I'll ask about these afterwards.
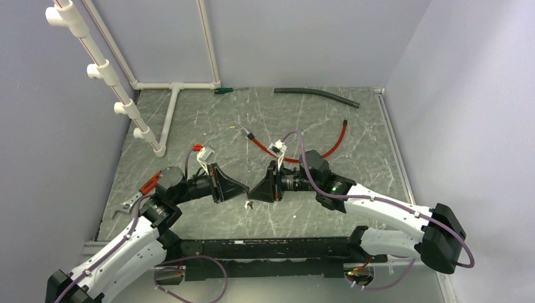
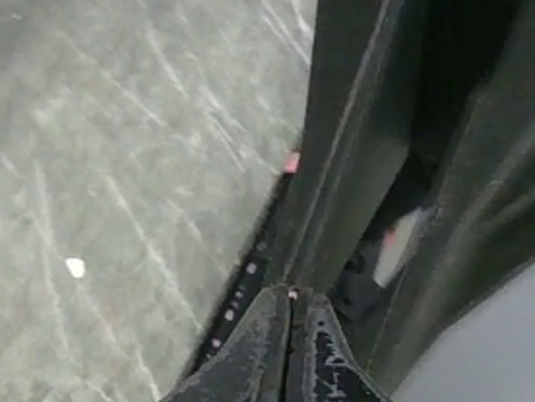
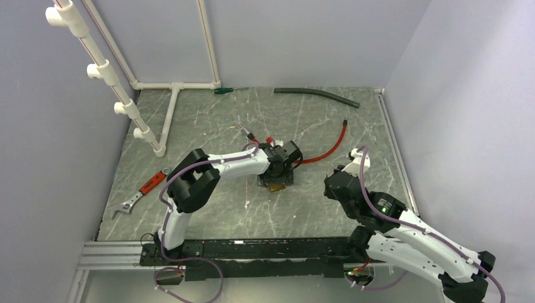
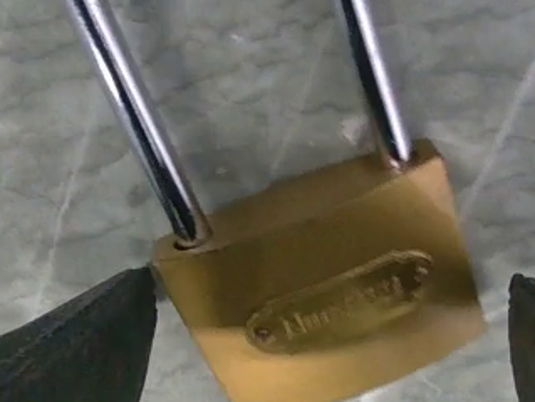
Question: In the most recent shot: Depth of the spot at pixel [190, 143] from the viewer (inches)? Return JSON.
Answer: {"value_in": 5.6}

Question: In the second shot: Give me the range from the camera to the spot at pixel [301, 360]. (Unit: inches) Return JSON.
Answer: {"value_in": 4.2}

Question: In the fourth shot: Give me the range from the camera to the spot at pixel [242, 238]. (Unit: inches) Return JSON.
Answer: {"value_in": 5.4}

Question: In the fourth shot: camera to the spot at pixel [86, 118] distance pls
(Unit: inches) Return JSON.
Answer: {"value_in": 5.5}

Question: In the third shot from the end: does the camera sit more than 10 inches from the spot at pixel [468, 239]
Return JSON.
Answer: {"value": false}

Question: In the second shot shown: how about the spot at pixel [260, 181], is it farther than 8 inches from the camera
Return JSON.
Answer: {"value": true}

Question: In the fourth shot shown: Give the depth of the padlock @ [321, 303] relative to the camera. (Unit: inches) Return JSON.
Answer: {"value_in": 5.5}

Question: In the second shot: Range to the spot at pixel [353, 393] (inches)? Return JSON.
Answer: {"value_in": 3.7}

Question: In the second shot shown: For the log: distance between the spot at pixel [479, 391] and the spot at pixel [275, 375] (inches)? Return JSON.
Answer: {"value_in": 20.4}

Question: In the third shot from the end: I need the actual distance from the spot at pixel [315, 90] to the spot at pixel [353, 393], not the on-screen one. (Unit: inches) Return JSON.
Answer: {"value_in": 3.1}

